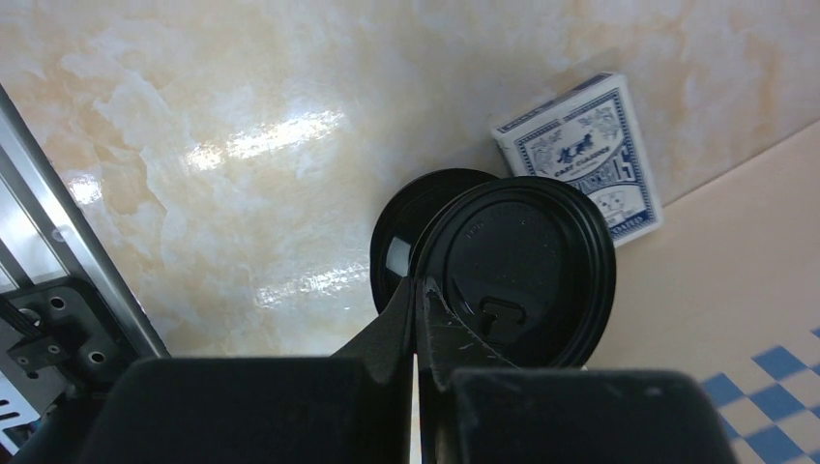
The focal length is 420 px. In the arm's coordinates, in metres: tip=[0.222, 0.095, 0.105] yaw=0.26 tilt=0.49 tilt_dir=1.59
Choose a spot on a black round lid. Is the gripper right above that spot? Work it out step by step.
Black round lid: at (516, 250)
Spot straight below the gripper: (402, 229)
Offset right in the picture ≈ 0.042 m
Offset up in the picture ≈ 0.003 m
Picture right, in the arm's axes = (cos(yaw), sin(yaw)) = (cos(0.26), sin(0.26)) = (0.966, 0.257)
Picture up, in the arm's axes = (-sin(yaw), cos(yaw)) = (-0.257, 0.966)
Move = offset right × picture right + offset up × picture up = 0.042 × (0.966, 0.257) + 0.003 × (-0.257, 0.966) = (0.040, 0.014) m
Target = tip + move = (0.222, 0.095) + (0.040, 0.014) = (0.262, 0.109) m
Length of the move = √(0.040² + 0.014²) = 0.042 m
Lined up (within 0.02 m)? 0.042 ≥ 0.02, so no
